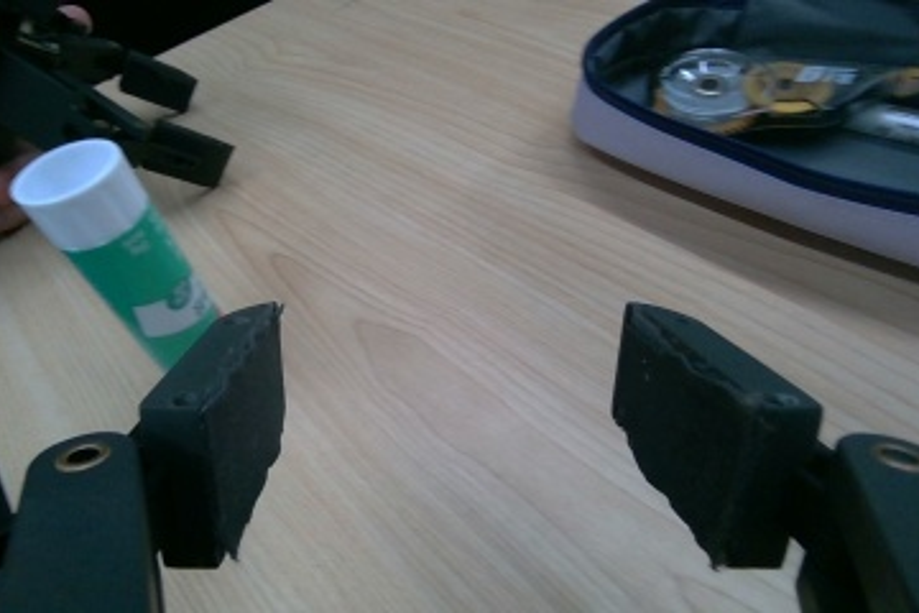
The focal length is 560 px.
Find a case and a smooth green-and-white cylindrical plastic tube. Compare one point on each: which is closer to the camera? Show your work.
Case: pixel (851, 185), depth ≈ 17.2 cm
Smooth green-and-white cylindrical plastic tube: pixel (77, 190), depth ≈ 12.2 cm
Compare the depths: 12.2 < 17.2
Answer: smooth green-and-white cylindrical plastic tube
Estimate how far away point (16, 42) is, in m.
0.23
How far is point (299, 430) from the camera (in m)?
0.18
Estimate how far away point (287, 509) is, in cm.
16.7
